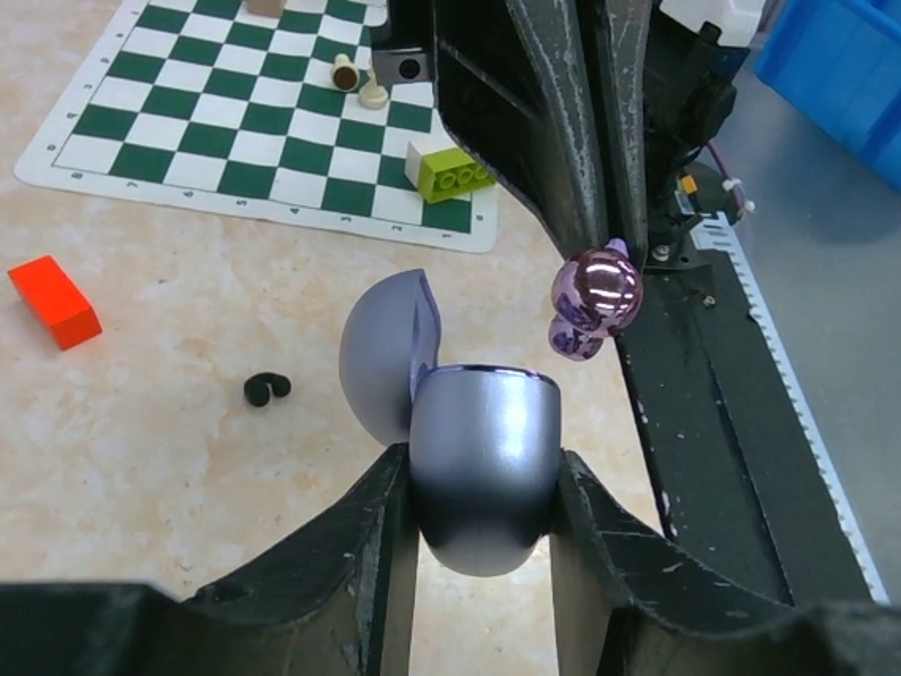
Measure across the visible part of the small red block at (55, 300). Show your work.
Physical size ≈ 5.5 cm
Edges: (27, 263), (85, 339)
Apparent size = sqrt((85 - 27)^2 + (339 - 263)^2) = 96 px
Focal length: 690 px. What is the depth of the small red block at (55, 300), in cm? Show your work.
Distance from the camera = focal length * physical size / apparent size = 690 * 5.5 / 96 = 39.5 cm
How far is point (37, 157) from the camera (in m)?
0.475
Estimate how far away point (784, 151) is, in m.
0.658
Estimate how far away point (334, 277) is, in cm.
46.7
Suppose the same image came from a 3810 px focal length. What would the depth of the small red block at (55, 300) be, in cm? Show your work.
Distance from the camera = focal length * physical size / apparent size = 3810 * 5.5 / 96 = 218.3 cm
